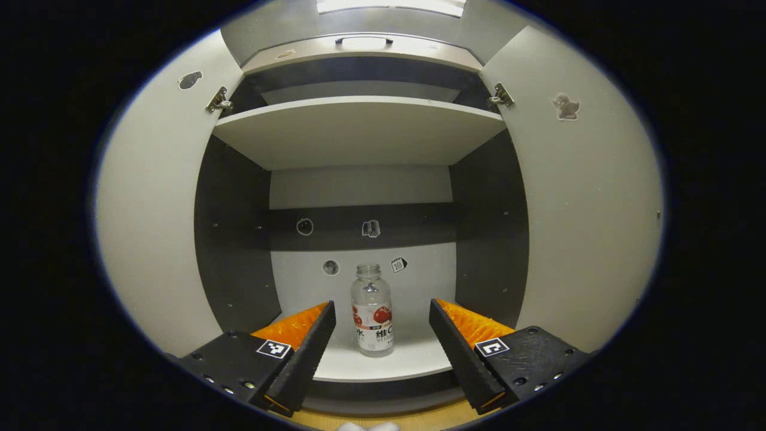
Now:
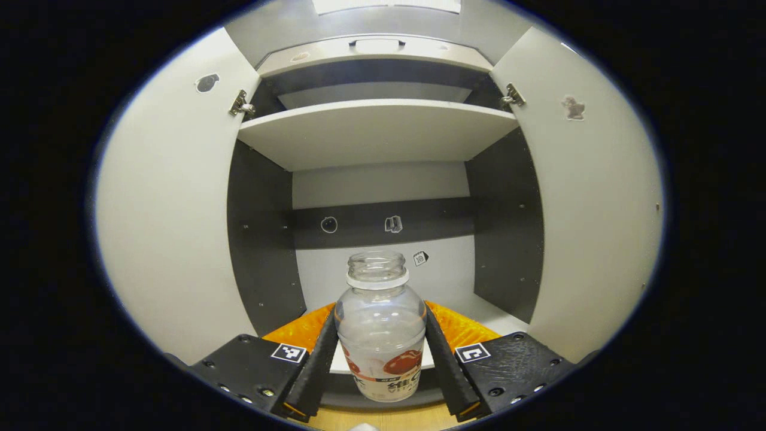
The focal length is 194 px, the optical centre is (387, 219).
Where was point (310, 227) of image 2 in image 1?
[286, 228]
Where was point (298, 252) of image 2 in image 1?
[273, 254]
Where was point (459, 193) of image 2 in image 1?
[441, 198]
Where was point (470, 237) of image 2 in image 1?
[452, 244]
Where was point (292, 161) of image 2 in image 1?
[271, 159]
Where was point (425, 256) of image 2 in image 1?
[403, 263]
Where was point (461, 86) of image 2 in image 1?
[449, 87]
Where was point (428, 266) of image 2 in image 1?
[407, 273]
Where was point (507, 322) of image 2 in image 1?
hidden
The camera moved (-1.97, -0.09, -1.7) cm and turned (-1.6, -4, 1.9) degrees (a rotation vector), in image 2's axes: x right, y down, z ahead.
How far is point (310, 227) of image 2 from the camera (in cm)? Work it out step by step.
In image 1: (286, 228)
Lens distortion: too large to triangulate
Estimated depth ≈ 43.6 cm
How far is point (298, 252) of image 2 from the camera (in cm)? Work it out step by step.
In image 1: (273, 254)
Lens distortion: too large to triangulate
Estimated depth ≈ 43.5 cm
